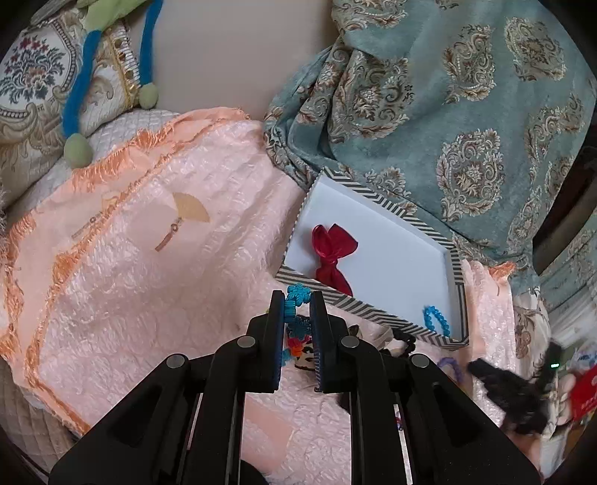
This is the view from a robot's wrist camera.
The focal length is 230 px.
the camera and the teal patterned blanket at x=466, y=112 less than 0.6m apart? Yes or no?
Yes.
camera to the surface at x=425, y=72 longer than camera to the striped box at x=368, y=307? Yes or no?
Yes.
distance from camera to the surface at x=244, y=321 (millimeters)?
The depth is 224mm.
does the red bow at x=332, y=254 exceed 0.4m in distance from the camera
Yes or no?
No.
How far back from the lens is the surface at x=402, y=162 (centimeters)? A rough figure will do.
About 43cm from the camera.
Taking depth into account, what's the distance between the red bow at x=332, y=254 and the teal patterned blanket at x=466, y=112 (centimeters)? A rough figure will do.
approx 46cm
